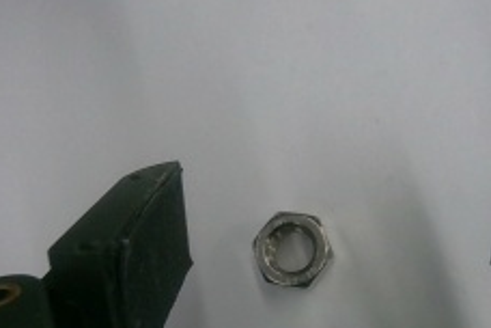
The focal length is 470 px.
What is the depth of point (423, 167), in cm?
14.5
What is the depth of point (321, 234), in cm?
13.2
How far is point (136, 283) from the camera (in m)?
0.07
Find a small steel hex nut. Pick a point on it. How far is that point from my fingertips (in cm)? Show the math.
Where the fingertips would meet: at (346, 232), depth ≈ 11.2 cm
Small steel hex nut: at (289, 221), depth ≈ 13.3 cm
Ahead = object depth - fingertip depth = 13.3 - 11.2 = 2.1 cm
Right of the fingertips ≈ -1.4 cm
Down from the fingertips ≈ -0.2 cm
Distance = √(ahead² + right² + down²) = √(2.1² + (-1.4)² + (-0.2)²) = 2.5 cm
